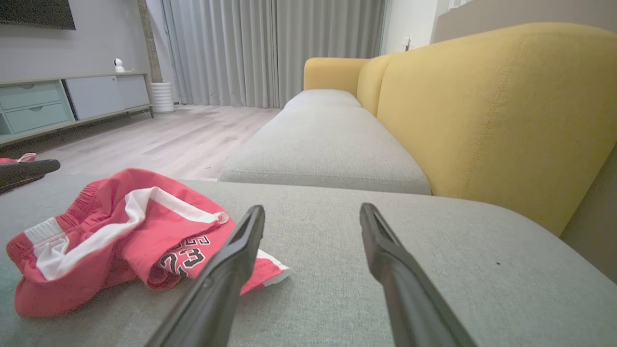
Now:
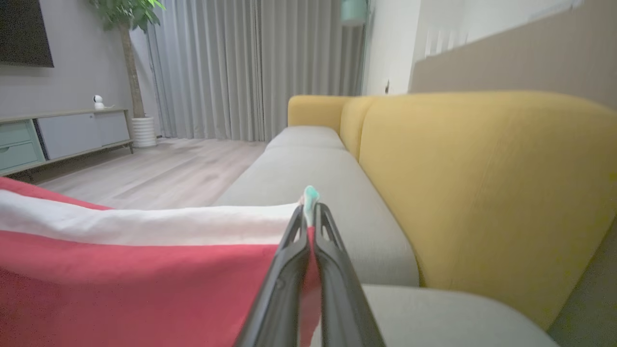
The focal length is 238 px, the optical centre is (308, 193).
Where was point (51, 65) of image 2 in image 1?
[73, 28]
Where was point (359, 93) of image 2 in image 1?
[378, 55]
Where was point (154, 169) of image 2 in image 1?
[176, 131]
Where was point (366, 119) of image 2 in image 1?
[385, 75]
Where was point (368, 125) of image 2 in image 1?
[388, 80]
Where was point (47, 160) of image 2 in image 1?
[76, 120]
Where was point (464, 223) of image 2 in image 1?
[476, 144]
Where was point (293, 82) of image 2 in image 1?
[309, 47]
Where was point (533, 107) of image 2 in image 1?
[544, 31]
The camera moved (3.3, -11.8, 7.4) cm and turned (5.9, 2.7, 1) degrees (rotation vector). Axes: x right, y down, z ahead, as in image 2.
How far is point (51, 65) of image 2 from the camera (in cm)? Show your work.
In image 1: (73, 28)
Lens distortion: too large to triangulate
Depth ≈ 193.1 cm
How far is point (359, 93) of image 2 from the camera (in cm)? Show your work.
In image 1: (378, 55)
Lens distortion: small
With the camera's turn undone = (378, 55) rotated by (-5.9, -2.7, -1) degrees = (361, 86)
Disparity in y = 86 - 93 = -7 px, too small to triangulate
Depth ≈ 338.7 cm
